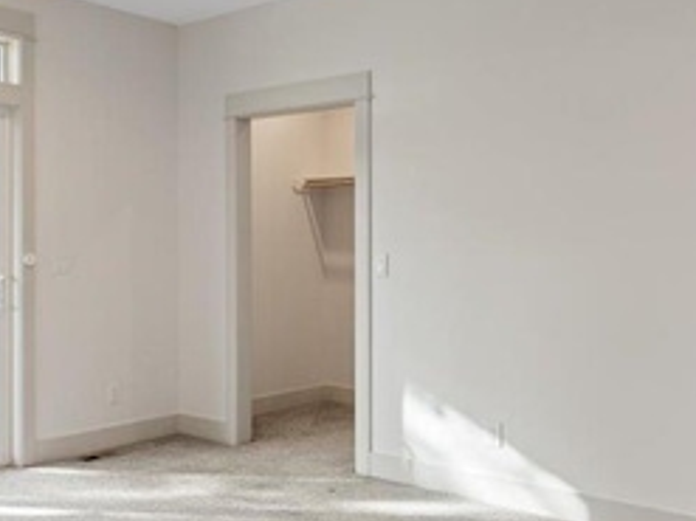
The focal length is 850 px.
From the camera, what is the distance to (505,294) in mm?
4408

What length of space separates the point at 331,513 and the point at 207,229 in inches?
86.9

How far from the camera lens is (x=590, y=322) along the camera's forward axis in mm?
4170

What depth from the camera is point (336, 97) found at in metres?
4.96

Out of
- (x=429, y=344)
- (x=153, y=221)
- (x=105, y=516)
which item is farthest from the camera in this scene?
(x=153, y=221)

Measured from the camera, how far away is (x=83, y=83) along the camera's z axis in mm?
5053

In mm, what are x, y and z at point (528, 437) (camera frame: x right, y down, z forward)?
(836, 859, 4335)

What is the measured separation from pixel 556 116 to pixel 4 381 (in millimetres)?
3300

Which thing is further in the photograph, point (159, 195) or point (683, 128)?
point (159, 195)

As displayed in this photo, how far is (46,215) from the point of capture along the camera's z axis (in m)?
4.83

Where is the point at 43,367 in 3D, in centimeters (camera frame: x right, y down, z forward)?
(-181, 64, 481)

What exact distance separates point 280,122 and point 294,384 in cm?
208

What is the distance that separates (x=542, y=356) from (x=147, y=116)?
2.92 metres

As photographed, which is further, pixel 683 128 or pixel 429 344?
pixel 429 344

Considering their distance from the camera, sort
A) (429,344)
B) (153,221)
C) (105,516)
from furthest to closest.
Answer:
(153,221)
(429,344)
(105,516)

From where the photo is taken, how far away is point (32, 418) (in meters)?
4.72

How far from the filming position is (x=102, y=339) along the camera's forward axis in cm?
519

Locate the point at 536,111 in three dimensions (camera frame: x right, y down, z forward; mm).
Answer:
(877, -725, 4317)

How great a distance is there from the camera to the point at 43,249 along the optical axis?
4815 millimetres

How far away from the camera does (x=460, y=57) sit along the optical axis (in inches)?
179

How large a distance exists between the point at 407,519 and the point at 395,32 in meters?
2.56

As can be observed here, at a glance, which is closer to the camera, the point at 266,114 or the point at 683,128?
the point at 683,128

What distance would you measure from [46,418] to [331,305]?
110 inches
